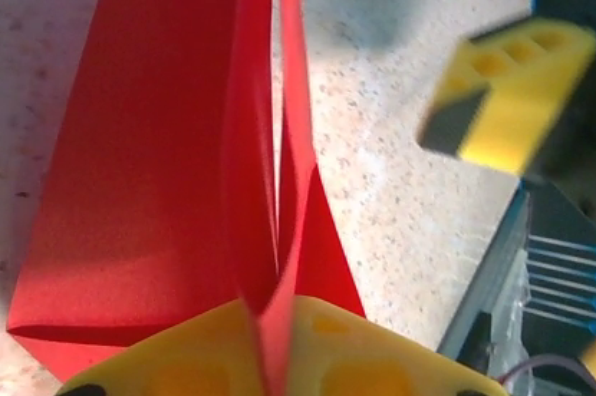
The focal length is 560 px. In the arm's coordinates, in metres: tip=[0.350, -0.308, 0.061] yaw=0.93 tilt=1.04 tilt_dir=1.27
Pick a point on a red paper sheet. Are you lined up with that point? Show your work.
Red paper sheet: pixel (163, 227)
Going straight down, the gripper lands at: (127, 274)
Offset right in the picture ≈ 0.008 m
Offset up in the picture ≈ 0.008 m
Picture right, in the arm's axes = (cos(yaw), sin(yaw)) = (cos(0.93), sin(0.93)) = (0.598, 0.802)
Picture up, in the arm's axes = (-sin(yaw), cos(yaw)) = (-0.802, 0.598)
Move = offset right × picture right + offset up × picture up = 0.008 × (0.598, 0.802) + 0.008 × (-0.802, 0.598) = (-0.002, 0.011) m
New position = tip + move = (0.350, -0.308) + (-0.002, 0.011) = (0.348, -0.297) m
Distance to move = √((-0.002)² + 0.011²) = 0.011 m
Lined up (within 0.02 m)? 0.011 < 0.02, so yes
